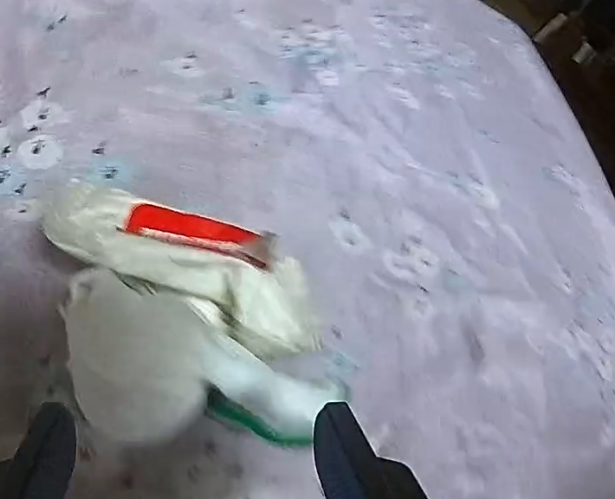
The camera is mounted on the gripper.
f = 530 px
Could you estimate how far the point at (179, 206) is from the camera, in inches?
Roughly 9.8 inches.
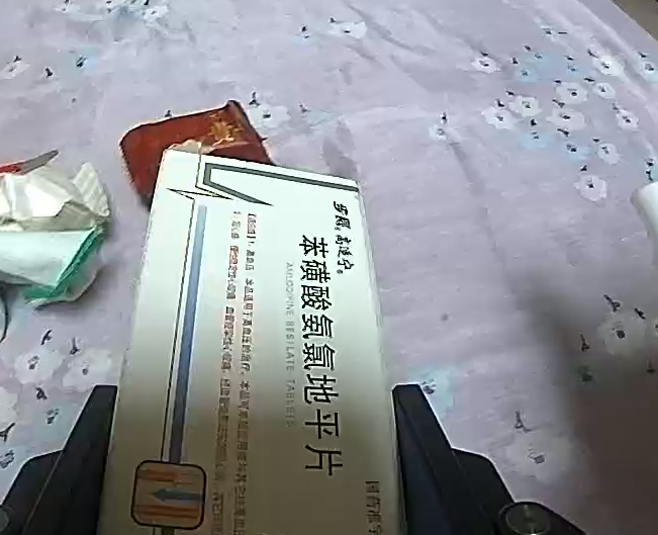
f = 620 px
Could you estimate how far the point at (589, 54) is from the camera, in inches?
Roughly 15.7 inches.
